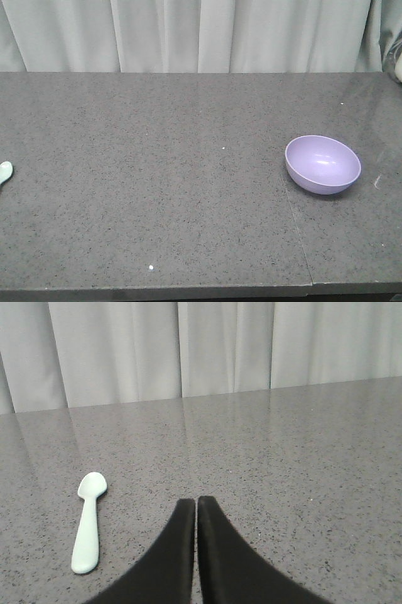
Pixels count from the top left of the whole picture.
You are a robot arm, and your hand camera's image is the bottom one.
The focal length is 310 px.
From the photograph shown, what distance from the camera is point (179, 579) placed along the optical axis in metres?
0.068

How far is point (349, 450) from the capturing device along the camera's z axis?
0.438 m

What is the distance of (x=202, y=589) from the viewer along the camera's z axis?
4.18 inches

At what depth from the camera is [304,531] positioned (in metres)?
0.288

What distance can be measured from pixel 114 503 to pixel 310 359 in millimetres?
651

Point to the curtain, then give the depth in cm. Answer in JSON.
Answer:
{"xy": [125, 353], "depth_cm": 72.8}

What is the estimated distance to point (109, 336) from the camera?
715 millimetres

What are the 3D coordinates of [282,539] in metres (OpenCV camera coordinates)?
(0.079, 0.088, 0.281)

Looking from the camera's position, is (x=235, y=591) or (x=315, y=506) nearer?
(x=235, y=591)

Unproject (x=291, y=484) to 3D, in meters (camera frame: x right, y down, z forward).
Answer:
(0.113, 0.051, 0.364)

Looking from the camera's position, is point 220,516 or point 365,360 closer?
point 220,516

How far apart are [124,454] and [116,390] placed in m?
0.326

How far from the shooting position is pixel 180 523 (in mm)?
96

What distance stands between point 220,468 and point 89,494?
16.5 cm

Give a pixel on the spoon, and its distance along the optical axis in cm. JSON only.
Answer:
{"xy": [88, 523], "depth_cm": 30.6}

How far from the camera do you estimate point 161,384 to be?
2.507ft

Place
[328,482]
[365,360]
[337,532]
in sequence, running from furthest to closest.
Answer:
[365,360], [328,482], [337,532]

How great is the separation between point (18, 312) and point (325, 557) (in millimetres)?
717

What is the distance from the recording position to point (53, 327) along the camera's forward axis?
2.214ft
